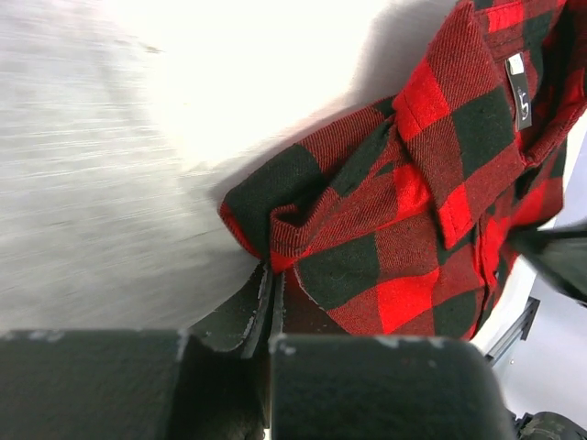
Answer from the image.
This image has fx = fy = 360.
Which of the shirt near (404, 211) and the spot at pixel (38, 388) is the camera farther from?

shirt near (404, 211)

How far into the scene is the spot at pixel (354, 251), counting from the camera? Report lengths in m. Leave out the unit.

0.163

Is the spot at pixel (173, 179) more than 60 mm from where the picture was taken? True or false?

True

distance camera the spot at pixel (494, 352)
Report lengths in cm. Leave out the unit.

57.8

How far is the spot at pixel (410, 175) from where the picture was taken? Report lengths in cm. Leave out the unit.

16.2

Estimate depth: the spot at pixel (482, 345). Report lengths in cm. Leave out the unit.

48.6

